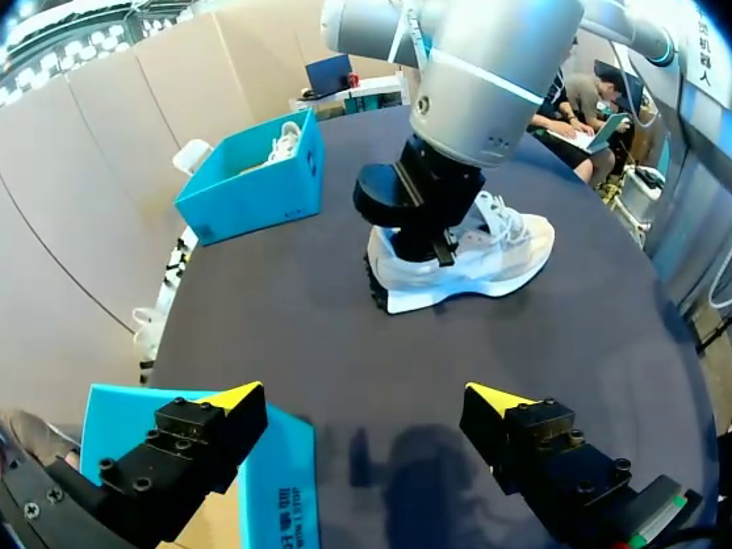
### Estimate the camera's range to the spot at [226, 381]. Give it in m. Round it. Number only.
0.35

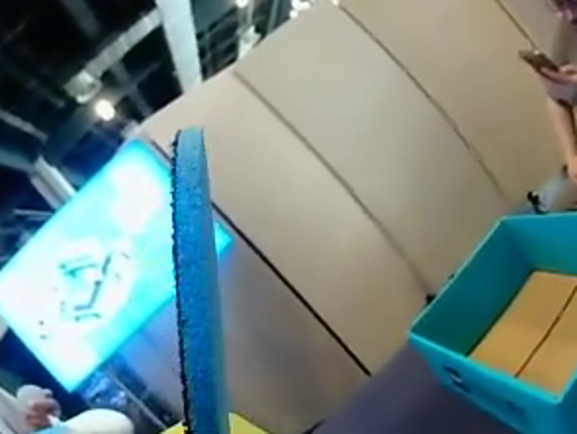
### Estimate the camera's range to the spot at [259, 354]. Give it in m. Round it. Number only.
1.97

